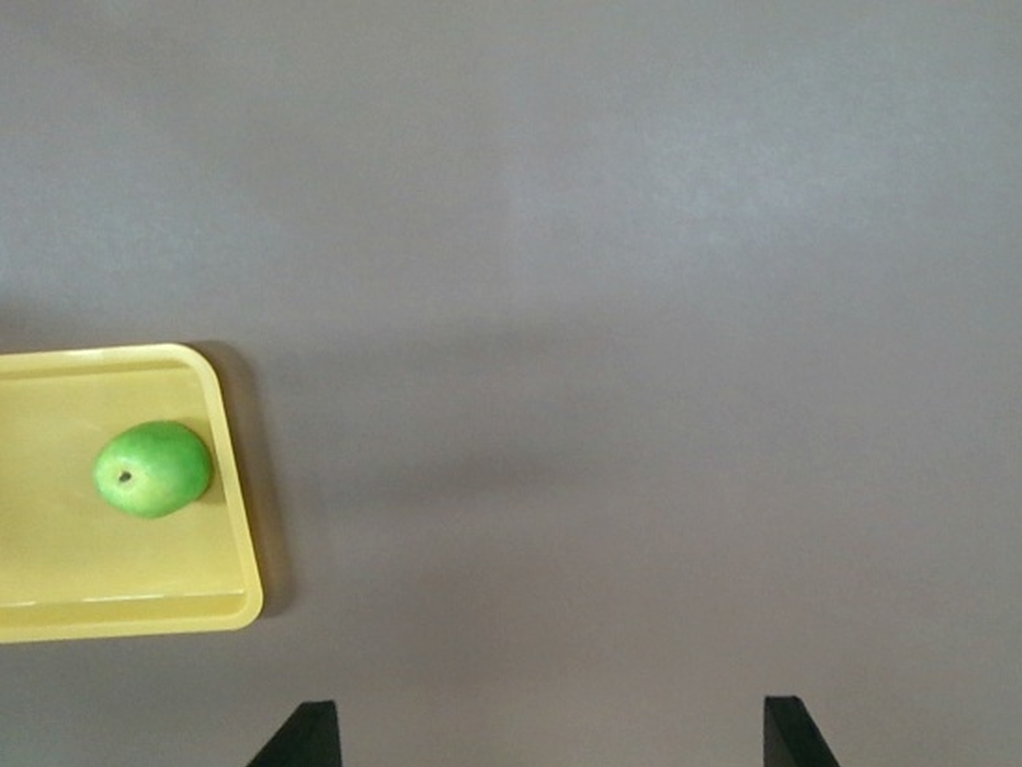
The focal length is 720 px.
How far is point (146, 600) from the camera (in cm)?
68.2
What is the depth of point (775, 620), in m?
0.68
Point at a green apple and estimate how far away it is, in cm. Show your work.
Location: (151, 470)
Opposite edges: (131, 428), (172, 511)
Size in pixels = √((172 − 131)² + (511 − 428)²) = 93 px
True size ≈ 7.6 cm
Distance = focal length × true size / size in pixels = 720 × 7.6 / 93 = 58.8 cm
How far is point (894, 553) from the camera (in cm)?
65.9
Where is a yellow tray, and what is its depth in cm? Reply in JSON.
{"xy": [88, 568], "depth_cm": 67.9}
